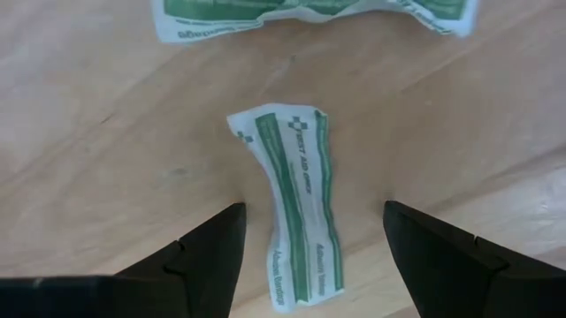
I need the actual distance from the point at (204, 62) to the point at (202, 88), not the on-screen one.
0.008m
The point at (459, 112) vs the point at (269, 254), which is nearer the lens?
the point at (459, 112)
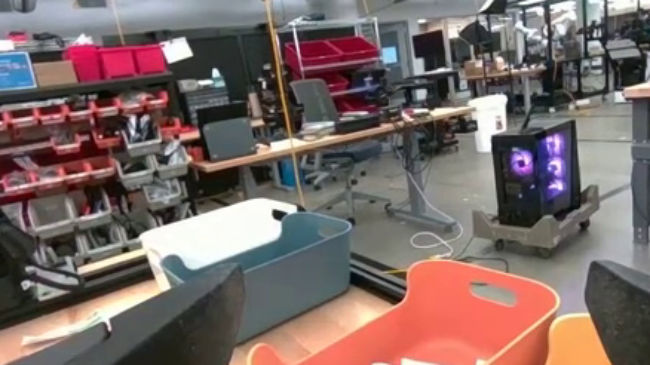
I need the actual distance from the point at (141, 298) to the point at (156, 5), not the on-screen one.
4.612m
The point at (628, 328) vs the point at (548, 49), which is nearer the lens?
the point at (628, 328)
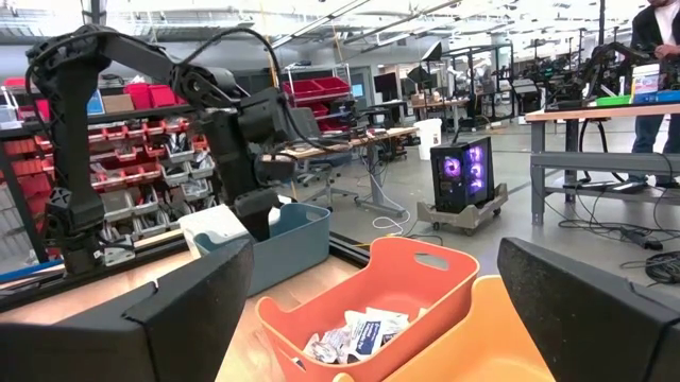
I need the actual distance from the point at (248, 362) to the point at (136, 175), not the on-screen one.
1.795m
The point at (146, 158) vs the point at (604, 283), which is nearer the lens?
the point at (604, 283)
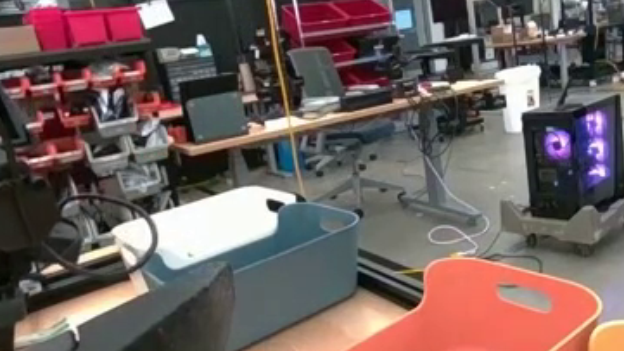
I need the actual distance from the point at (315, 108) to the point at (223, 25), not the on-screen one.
1.443m
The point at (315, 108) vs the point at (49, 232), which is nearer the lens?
the point at (49, 232)
